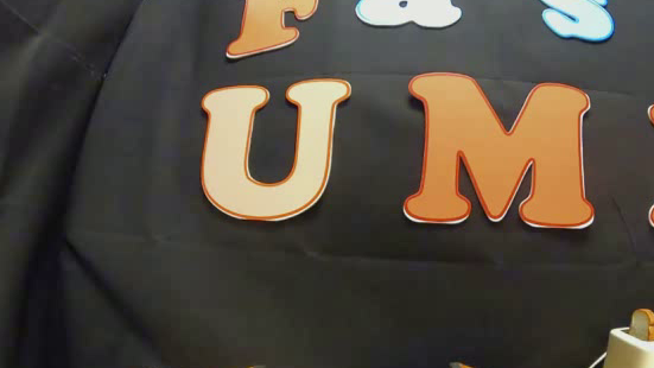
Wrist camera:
Checking: how far is point (499, 120) from my camera right now (cm)? Number only. 61.1
What's the distance from my viewpoint to point (399, 25) (cm)? Number only. 71.5
Point (56, 86) — depth (cm)? Number only. 69.6
How distant is point (56, 86) from point (596, 24) (cm)? Number only. 124.6
I'm wondering how far point (227, 245) is from point (399, 25). (Unit: cm) Number only. 60.3
What's the as-the-crow-flies distance from point (470, 170) to point (499, 120) (cm)? Number only. 12.1
how far away is point (227, 245) from the camera in this shot
(Unit: cm) Number only. 65.8
Give me the range from the camera to point (596, 24). (Unit: cm) Number only. 60.8
